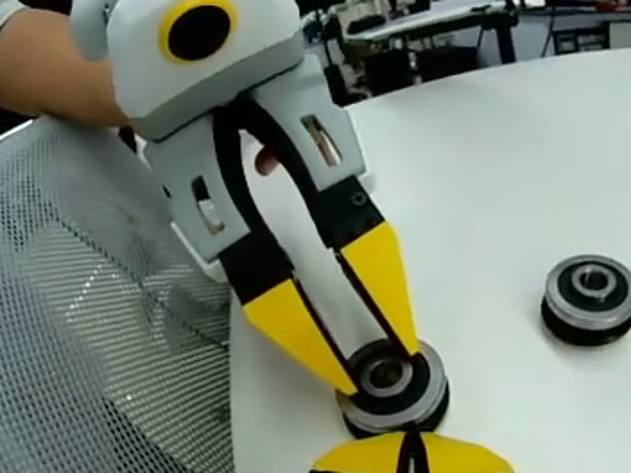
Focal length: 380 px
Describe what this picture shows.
A grey and black gripper with yellow fingertips reaches down to a round black and silver part on a white surface, with a similar part to the right, grey mesh on the left and part of a person's arm at the upper left.
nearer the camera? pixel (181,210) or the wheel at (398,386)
the wheel at (398,386)
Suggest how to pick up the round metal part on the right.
Grip its outer rim from opposite sides.
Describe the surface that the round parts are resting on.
They are resting on a smooth white tabletop with a curved edge.
